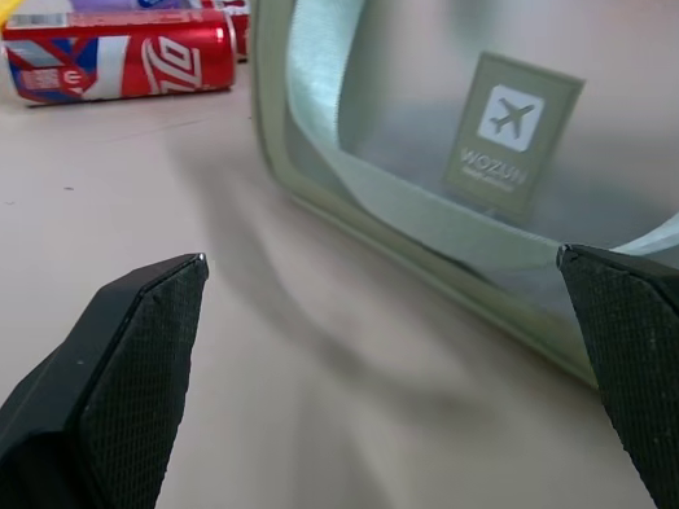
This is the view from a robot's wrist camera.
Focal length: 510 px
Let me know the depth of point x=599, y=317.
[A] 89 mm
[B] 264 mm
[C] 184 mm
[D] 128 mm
A

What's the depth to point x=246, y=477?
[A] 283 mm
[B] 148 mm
B

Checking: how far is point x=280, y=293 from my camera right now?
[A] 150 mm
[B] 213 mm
B

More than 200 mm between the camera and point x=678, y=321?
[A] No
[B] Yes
A

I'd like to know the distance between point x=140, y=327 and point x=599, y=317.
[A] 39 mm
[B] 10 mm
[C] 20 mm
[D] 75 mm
D

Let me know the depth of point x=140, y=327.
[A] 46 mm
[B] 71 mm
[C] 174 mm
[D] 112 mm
B

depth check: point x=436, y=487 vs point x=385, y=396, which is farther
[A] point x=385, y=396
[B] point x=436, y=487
A

